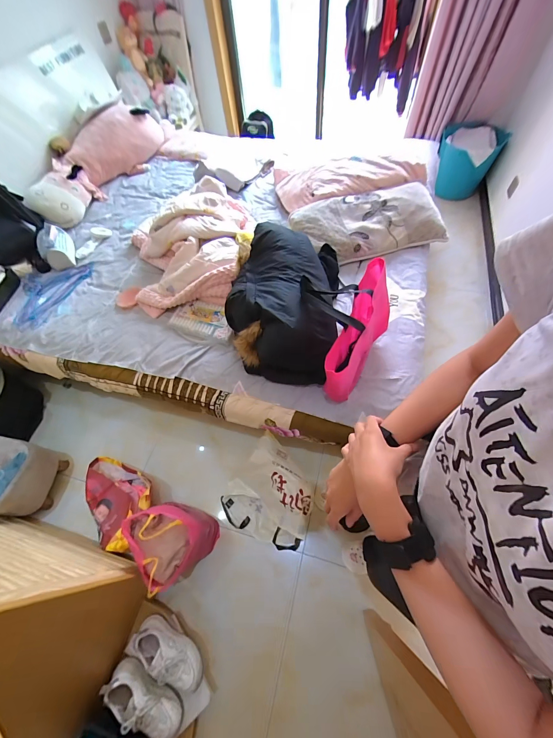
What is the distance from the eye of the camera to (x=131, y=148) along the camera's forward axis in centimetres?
155.1

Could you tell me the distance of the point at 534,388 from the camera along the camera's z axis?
201 mm

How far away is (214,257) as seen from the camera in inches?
43.20

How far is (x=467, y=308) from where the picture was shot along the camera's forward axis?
1590mm

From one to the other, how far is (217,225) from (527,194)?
1562 millimetres

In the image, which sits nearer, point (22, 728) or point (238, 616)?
point (22, 728)

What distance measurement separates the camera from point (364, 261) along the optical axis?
1207 millimetres

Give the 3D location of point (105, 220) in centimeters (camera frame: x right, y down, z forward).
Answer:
(-86.1, -74.8, 144.9)

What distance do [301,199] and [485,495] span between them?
141.4cm

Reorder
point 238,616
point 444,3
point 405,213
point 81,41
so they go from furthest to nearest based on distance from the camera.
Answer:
point 81,41
point 444,3
point 405,213
point 238,616

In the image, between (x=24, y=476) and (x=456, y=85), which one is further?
(x=456, y=85)

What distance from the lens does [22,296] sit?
3.984ft

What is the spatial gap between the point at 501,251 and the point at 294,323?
526 millimetres

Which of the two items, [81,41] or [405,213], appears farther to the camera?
[81,41]

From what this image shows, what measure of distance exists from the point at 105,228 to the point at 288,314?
1.200 metres

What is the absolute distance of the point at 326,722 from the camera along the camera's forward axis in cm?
89.7

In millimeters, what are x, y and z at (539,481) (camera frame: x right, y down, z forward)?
(171, 73, 186)

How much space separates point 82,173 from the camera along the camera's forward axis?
1416 mm

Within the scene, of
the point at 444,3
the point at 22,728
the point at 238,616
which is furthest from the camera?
the point at 444,3

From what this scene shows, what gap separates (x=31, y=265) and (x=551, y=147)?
92.89 inches

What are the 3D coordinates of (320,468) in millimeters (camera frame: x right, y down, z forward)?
(239, 542, 1568)

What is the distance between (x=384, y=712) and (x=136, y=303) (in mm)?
1670

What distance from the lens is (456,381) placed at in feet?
1.259
